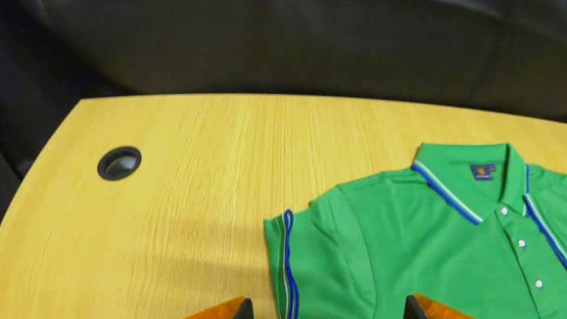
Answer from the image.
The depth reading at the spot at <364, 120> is 15 in.
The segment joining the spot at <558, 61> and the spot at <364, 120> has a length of 14 in.
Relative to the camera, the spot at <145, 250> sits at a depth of 9 in.
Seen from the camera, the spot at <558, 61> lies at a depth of 13 in.
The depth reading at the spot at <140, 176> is 12 in.
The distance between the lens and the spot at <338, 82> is 16 in.
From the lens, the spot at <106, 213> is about 10 in away.
